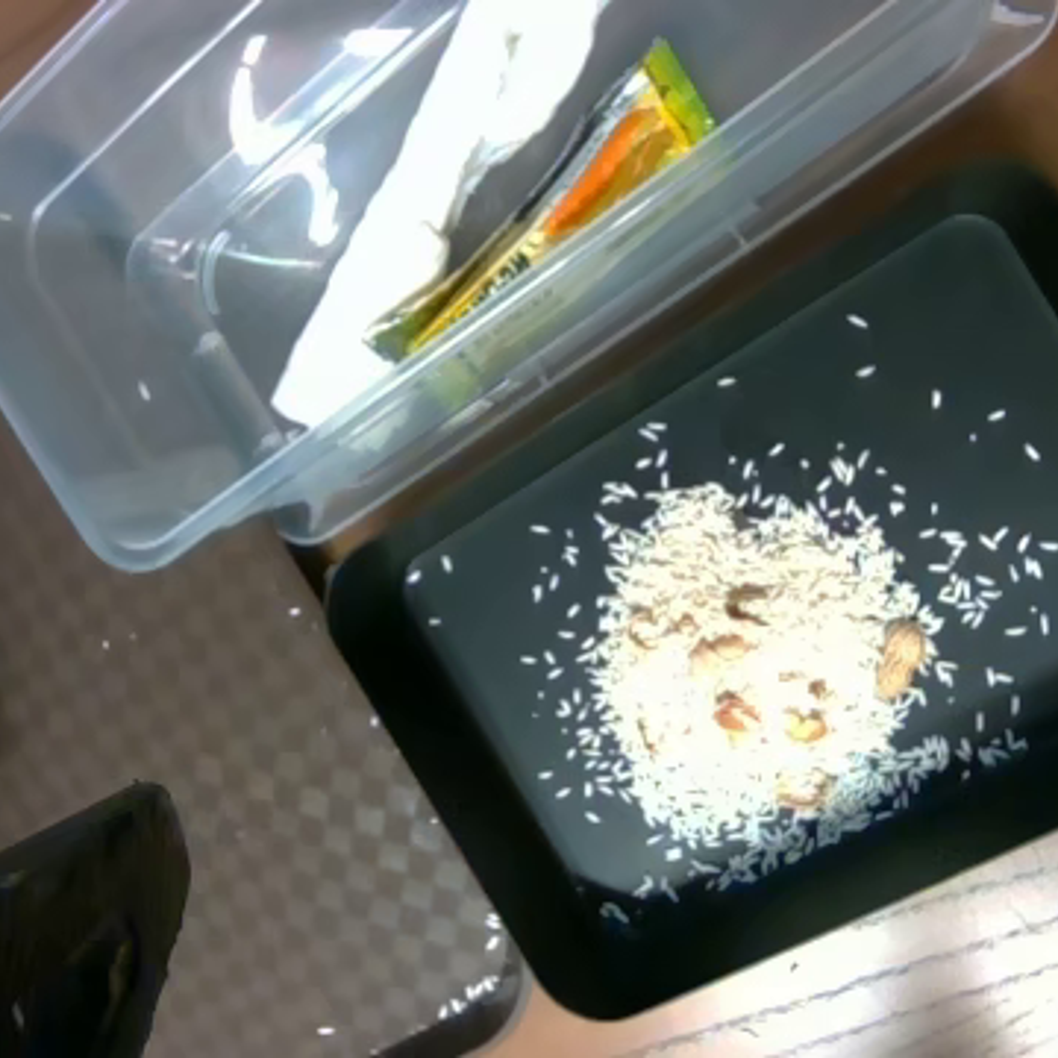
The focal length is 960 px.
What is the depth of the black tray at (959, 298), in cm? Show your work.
Physical span ≈ 20.1 cm
Opposite edges: (658, 353), (968, 866)
Apparent span = √((968 − 658)² + (866 − 353)²) = 599 px
Depth = focal length × physical span ÷ apparent span = 960 × 20.1 ÷ 599 = 32.2 cm
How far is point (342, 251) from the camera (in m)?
0.349
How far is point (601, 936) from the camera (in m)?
0.363
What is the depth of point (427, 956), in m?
0.383
